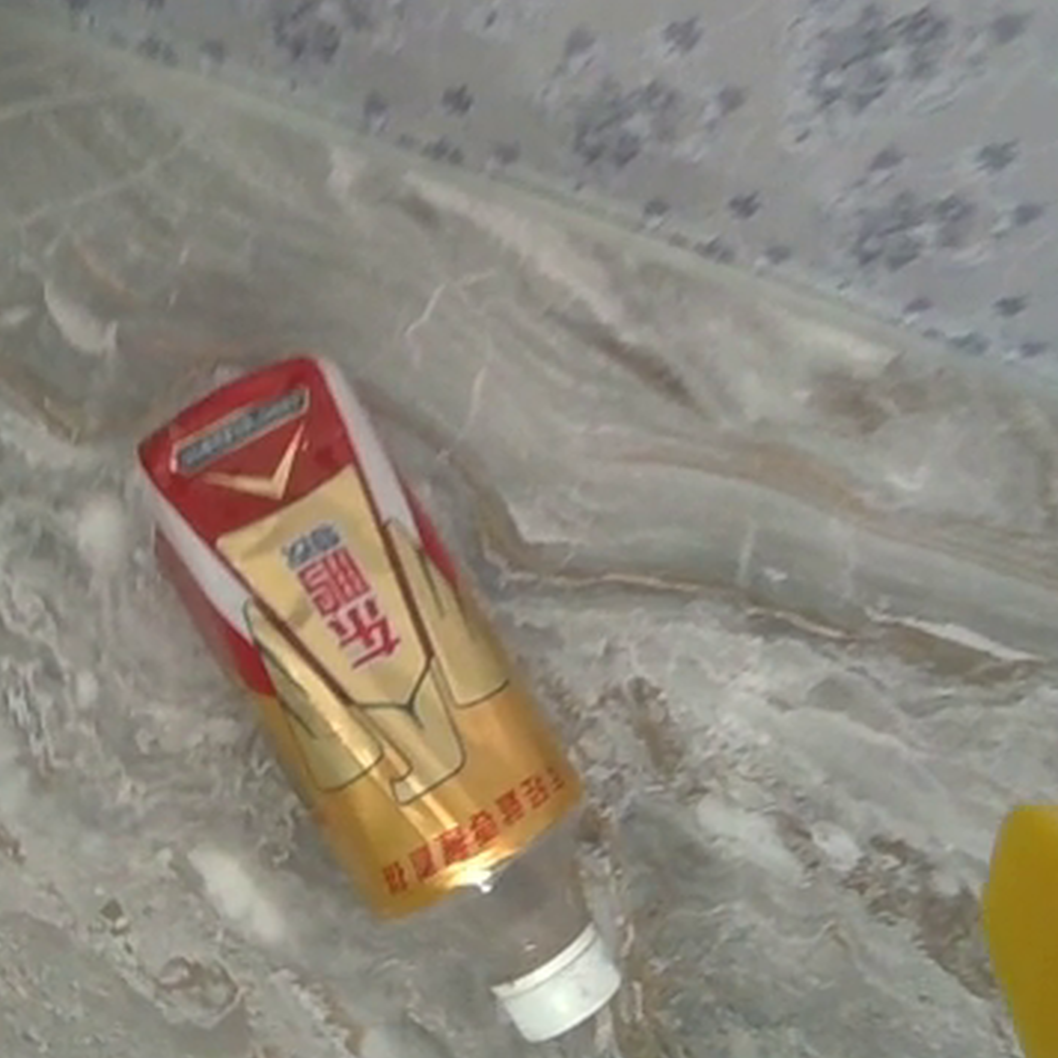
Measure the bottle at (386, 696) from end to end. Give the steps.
Real size ~ 18.0 cm
Edge pixels: (209, 397), (578, 1021)
Apparent size = sqrt((578 - 209)**2 + (1021 - 397)**2) = 725 px
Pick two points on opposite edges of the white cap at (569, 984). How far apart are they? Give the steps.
Real size ~ 3.0 cm
Edge pixels: (512, 1022), (614, 955)
Apparent size = sqrt((614 - 512)**2 + (1022 - 955)**2) = 122 px
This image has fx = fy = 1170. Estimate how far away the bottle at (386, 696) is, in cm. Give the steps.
Depth = focal length * real size / apparent size = 1170 * 18.0 / 725 = 29.0 cm
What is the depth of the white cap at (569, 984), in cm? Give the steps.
Depth = focal length * real size / apparent size = 1170 * 3.0 / 122 = 28.8 cm
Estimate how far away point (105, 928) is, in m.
0.31
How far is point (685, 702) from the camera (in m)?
0.37
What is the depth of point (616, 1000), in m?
0.33
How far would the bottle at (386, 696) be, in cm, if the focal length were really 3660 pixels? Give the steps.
Depth = focal length * real size / apparent size = 3660 * 18.0 / 725 = 90.9 cm
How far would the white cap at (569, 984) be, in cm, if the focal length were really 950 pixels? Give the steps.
Depth = focal length * real size / apparent size = 950 * 3.0 / 122 = 23.4 cm
